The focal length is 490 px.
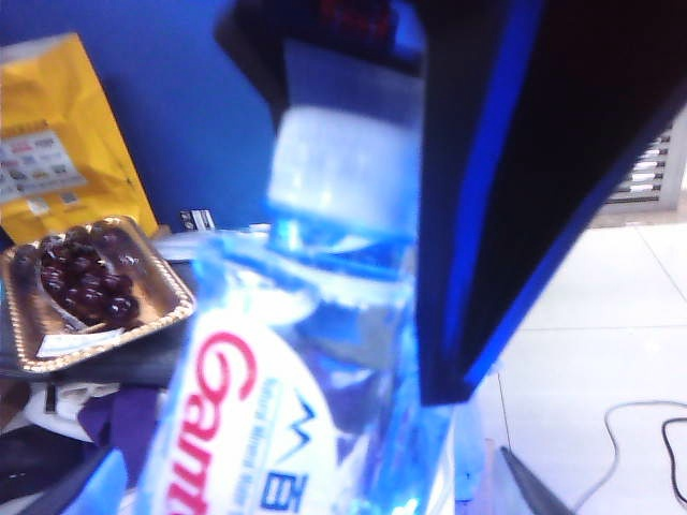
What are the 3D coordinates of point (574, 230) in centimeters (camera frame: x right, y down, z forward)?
(3.5, -0.4, 7.6)

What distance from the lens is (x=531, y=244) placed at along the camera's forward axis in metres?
0.077

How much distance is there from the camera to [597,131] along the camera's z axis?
0.071 metres

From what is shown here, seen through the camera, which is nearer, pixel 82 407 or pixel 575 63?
pixel 575 63

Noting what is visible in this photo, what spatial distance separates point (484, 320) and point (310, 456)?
0.035 metres

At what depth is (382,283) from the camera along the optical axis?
0.077m

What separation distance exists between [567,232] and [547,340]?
1409mm

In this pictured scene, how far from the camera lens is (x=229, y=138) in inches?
26.06

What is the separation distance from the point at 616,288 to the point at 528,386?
1.701ft

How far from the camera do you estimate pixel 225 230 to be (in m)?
0.743

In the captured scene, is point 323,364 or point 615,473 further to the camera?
point 615,473

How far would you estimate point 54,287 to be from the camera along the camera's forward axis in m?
0.453

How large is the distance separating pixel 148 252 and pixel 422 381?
1.564ft

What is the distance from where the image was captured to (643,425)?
3.578 ft

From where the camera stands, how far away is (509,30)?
0.205ft

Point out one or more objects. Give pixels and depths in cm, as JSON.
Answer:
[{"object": "labelled bottle", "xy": [290, 387], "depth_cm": 7.0}]

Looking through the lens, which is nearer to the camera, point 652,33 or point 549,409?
point 652,33

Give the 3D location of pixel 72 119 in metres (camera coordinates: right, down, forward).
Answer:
(-0.335, -0.167, 0.586)
